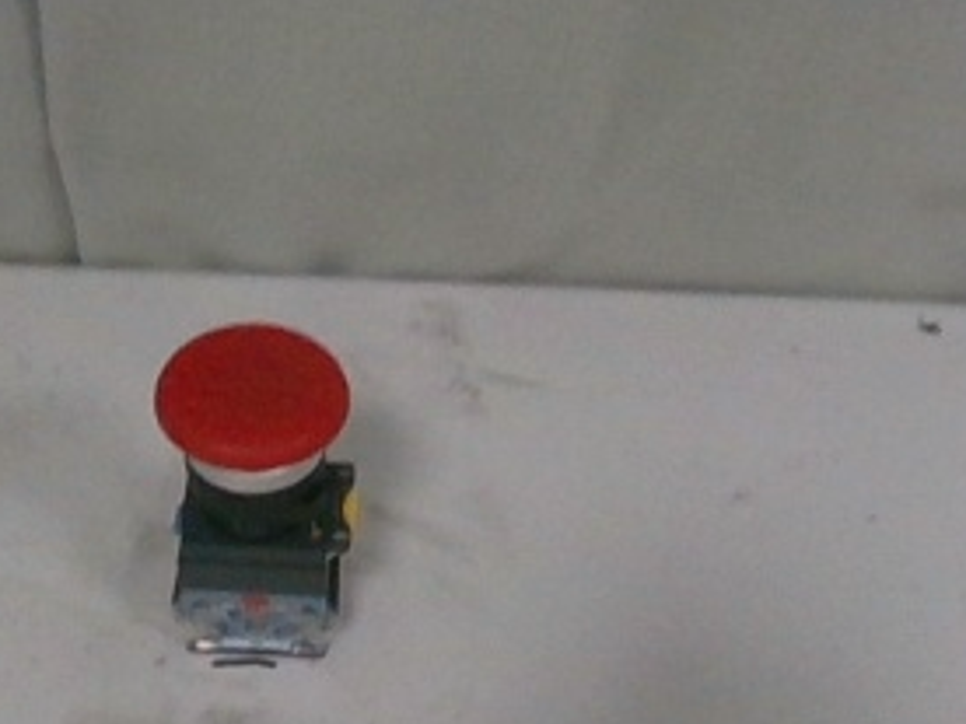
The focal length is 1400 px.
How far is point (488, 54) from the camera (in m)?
0.325
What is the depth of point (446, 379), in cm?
38.0
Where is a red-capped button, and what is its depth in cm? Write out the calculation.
Pixel: (250, 396)
Edge pixels: (155, 396), (348, 396)
Size in the image = 348 - 155 = 193 px
True size ≈ 3.7 cm
Depth = focal length × true size / size in the image = 1400 × 3.7 / 193 = 26.8 cm
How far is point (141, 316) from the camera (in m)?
0.387
